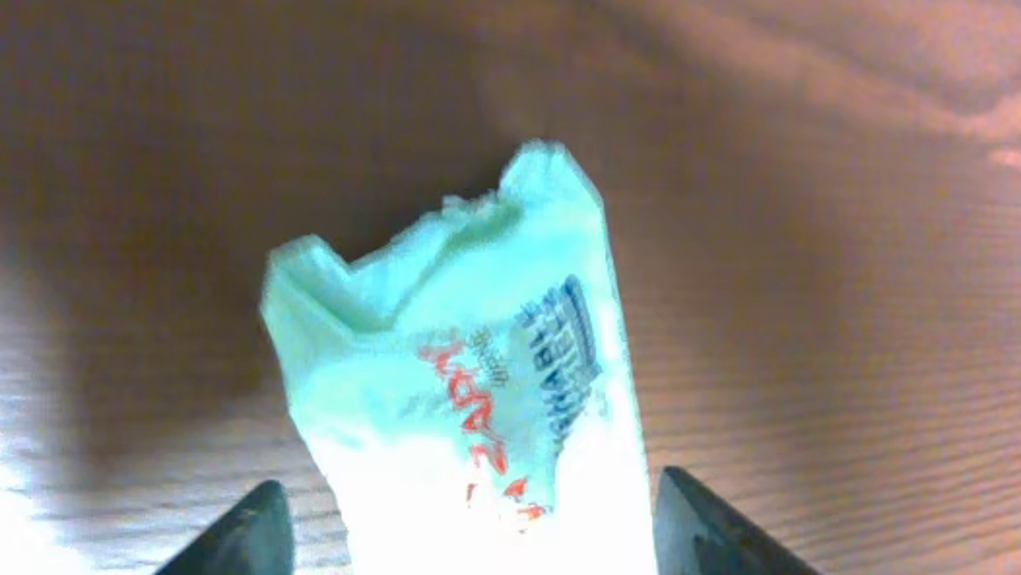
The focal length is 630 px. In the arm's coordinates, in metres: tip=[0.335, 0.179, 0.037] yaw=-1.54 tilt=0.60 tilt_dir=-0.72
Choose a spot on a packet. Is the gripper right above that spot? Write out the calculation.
Packet: pixel (451, 340)
Where the gripper would land: (436, 515)
Gap right in the image ≈ 0.000 m
Gap up in the image ≈ 0.029 m
Image right, in the arm's axes = (cos(yaw), sin(yaw)) = (cos(-1.54), sin(-1.54)) = (0.031, -1.000)
Image up, in the arm's axes = (-sin(yaw), cos(yaw)) = (1.000, 0.031)
Move = gap right × image right + gap up × image up = 0.000 × (0.031, -1.000) + 0.029 × (1.000, 0.031) = (0.029, 0.001) m
New position = tip + move = (0.335, 0.179) + (0.029, 0.001) = (0.364, 0.180) m
Length of the move = √(0.029² + 0.001²) = 0.029 m
Lined up (within 0.02 m)? 0.029 ≥ 0.02, so no
